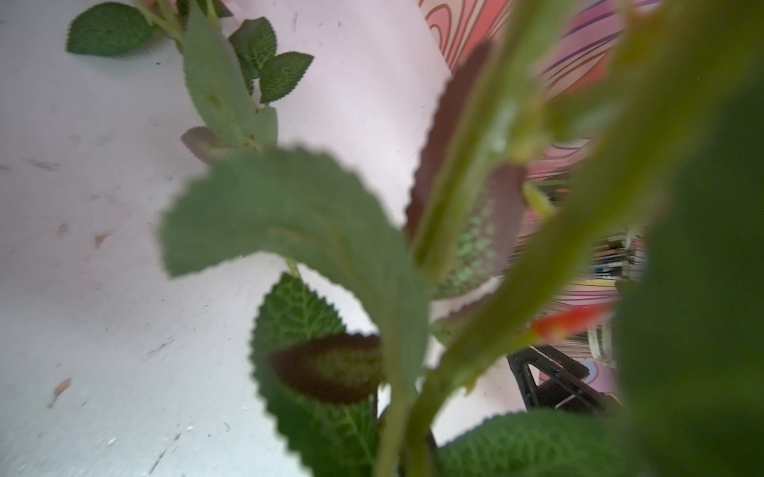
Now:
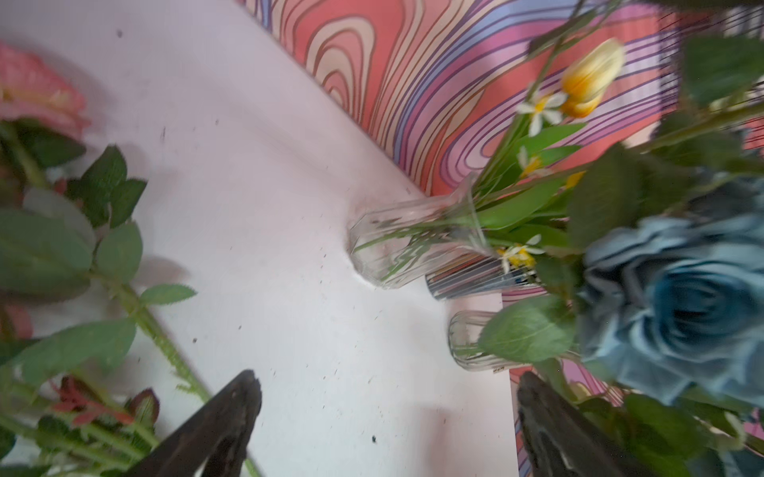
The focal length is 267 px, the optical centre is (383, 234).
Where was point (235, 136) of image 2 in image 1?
[353, 45]
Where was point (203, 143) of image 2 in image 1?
[326, 43]
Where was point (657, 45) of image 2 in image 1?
out of view
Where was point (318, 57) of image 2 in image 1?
out of view
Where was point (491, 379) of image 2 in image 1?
hidden
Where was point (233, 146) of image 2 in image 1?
[350, 56]
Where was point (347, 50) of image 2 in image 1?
out of view
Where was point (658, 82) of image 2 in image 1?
out of view
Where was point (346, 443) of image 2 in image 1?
hidden
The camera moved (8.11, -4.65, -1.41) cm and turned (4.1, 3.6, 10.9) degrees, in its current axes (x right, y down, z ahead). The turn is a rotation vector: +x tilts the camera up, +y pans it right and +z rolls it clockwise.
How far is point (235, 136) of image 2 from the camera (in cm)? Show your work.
Same point in image 1: (353, 45)
Lens distortion: small, but non-square pixels can throw off triangulation
Depth by eye: about 28.7 cm
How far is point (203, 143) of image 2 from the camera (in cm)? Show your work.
Same point in image 1: (326, 43)
Lens distortion: small, but non-square pixels can throw off triangulation
Depth by eye: about 25.9 cm
